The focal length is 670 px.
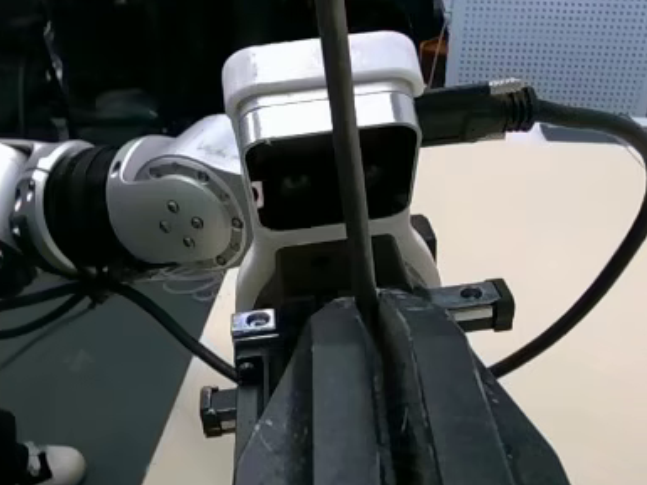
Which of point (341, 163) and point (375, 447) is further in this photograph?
point (341, 163)

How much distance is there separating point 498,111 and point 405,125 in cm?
2.7

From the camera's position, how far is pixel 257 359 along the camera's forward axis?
0.182m

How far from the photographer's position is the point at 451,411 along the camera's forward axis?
0.067 m

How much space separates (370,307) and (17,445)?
1103mm

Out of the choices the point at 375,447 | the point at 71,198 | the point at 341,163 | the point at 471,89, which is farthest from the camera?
the point at 71,198

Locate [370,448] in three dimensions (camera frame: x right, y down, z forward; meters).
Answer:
(0.004, 0.020, 0.063)

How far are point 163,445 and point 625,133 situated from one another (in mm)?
277

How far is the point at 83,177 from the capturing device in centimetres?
28.1

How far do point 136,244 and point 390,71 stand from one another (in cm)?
15.6

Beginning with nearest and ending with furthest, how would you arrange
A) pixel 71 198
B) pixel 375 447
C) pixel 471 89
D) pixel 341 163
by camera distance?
pixel 375 447 → pixel 341 163 → pixel 471 89 → pixel 71 198

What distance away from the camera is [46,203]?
28.6 centimetres

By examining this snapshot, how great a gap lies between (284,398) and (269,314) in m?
0.122

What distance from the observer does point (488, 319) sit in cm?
20.2

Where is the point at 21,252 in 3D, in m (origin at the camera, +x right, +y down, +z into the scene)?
(-0.137, 0.005, 0.295)

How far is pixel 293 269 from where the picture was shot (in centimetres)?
19.0

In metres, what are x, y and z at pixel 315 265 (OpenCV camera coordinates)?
(-0.003, 0.007, 0.189)

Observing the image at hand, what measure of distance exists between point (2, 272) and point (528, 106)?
23.3cm

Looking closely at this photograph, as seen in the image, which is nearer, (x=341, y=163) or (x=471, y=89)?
(x=341, y=163)

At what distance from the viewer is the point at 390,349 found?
0.266 feet

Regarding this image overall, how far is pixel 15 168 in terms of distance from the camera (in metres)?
0.298

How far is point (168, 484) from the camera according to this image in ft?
1.071
